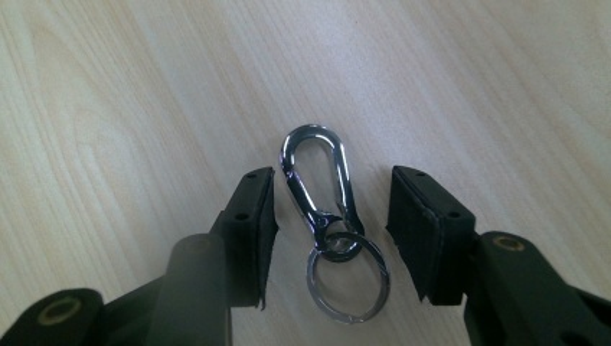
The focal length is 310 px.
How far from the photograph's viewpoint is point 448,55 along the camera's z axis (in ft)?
0.371

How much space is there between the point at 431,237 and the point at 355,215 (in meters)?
0.046

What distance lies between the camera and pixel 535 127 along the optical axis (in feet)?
0.364

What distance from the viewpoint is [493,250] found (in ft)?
0.209

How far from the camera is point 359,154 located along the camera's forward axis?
117mm

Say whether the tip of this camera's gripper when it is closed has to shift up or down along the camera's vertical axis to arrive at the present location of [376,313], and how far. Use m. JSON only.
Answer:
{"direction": "down", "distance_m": 0.046}

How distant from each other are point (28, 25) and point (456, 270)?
0.172 m

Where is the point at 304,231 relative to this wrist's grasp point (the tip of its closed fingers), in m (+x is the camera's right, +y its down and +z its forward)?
(-0.009, 0.016, 0.007)

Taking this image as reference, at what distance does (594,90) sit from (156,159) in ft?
0.534

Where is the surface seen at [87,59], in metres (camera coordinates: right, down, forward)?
(-0.086, -0.045, 0.123)

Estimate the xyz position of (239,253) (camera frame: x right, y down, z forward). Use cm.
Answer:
(-1.5, 1.8, 7.1)

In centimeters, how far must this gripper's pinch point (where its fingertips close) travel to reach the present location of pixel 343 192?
0.6

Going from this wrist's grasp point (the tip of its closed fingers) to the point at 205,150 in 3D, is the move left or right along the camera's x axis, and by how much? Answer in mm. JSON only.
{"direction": "left", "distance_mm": 47}

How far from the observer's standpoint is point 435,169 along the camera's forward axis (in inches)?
4.51

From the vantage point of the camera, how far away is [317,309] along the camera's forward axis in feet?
0.392

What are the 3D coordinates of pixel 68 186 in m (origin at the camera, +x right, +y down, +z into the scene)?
(-0.096, 0.006, 0.127)

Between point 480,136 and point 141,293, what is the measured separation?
0.115 m

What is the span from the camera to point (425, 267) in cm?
7.4

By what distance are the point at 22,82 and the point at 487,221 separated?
18.6cm

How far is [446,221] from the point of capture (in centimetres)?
6.8

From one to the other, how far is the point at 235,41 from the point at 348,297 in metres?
0.106

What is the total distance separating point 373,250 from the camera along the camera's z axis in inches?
4.54
